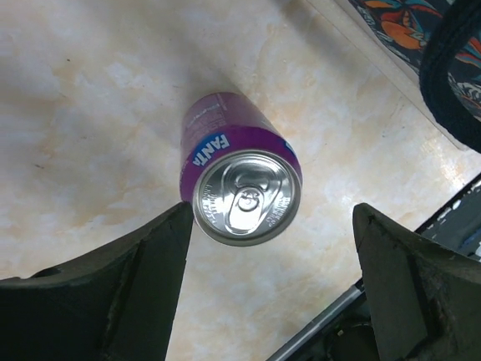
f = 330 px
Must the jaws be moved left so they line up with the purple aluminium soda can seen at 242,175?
Yes
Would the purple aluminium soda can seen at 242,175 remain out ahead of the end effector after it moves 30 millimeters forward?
No
